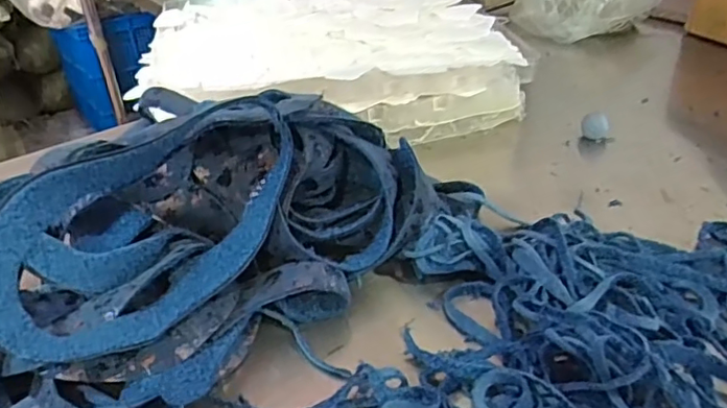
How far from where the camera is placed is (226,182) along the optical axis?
0.520 m

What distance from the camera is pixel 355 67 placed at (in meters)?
0.708

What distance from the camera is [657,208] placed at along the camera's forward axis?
62.5 centimetres

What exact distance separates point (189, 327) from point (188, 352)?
0.059 ft

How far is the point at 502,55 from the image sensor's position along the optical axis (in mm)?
743

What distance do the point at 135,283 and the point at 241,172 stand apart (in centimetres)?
12.9

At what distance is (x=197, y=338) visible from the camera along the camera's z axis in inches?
17.06

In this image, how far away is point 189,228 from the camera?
51.7 cm

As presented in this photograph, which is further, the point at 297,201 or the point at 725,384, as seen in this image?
the point at 297,201

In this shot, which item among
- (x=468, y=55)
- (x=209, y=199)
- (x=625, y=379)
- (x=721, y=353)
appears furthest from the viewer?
(x=468, y=55)

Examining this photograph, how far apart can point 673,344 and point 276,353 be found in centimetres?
29.0

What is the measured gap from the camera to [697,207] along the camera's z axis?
0.613 metres

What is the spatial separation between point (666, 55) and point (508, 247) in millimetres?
760

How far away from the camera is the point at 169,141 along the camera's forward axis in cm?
46.3

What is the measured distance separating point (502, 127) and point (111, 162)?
1.667ft

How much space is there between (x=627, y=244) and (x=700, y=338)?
10.5 cm

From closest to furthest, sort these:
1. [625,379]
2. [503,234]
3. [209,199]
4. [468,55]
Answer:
[625,379], [209,199], [503,234], [468,55]

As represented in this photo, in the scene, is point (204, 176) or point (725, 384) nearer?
point (725, 384)

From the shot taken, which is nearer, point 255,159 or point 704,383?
point 704,383

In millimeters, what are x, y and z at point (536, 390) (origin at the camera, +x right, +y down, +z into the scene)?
(114, 124, 403)

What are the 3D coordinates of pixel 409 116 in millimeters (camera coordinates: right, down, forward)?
(55, -106, 724)

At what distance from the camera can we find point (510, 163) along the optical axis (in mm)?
823

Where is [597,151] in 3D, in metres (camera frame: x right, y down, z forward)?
(0.292, -0.065, 0.759)
